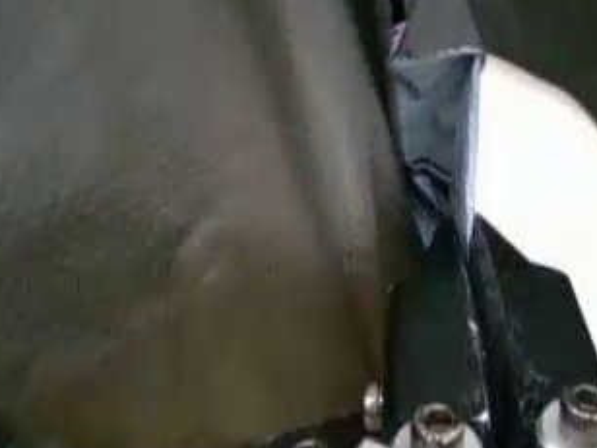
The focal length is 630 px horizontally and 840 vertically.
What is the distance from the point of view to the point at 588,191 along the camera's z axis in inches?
15.65

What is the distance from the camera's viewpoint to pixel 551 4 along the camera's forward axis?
13.09 inches

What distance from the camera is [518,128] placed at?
0.41m

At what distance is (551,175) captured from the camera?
0.41 metres

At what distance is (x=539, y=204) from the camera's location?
0.43m

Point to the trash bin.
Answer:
(173,130)
